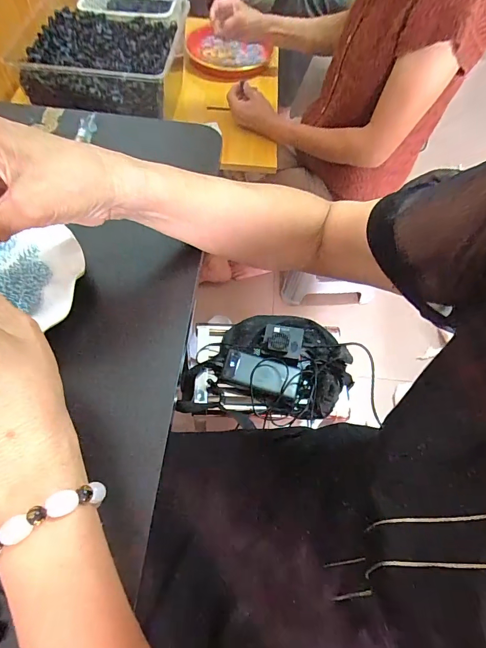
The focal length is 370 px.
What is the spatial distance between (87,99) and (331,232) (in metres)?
0.594

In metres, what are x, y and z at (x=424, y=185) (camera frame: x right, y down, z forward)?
(0.136, -0.101, 0.302)

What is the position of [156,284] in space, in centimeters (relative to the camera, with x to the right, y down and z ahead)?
(-8.5, -3.6, 36.4)

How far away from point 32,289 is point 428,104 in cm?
69.6

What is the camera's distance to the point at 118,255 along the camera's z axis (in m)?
0.338

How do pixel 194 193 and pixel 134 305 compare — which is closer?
pixel 194 193

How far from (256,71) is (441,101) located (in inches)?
16.75

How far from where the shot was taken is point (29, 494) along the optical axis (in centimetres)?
15.7

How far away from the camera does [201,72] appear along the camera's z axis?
36.40 inches

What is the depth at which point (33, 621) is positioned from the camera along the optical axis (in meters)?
0.139

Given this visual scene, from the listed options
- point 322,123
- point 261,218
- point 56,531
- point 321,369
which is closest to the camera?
point 56,531

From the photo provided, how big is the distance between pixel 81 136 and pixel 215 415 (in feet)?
1.613

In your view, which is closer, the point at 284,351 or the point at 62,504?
the point at 62,504

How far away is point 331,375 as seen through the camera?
0.723m

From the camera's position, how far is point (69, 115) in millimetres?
432

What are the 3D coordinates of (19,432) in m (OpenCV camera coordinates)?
(-0.104, 0.051, 0.163)

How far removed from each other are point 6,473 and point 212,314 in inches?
38.51

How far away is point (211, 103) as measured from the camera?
868mm

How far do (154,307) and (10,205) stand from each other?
173 millimetres

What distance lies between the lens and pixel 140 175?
0.850 feet

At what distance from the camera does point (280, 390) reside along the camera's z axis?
0.709 m

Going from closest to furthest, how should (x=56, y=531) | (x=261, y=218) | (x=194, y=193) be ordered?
(x=56, y=531) → (x=194, y=193) → (x=261, y=218)
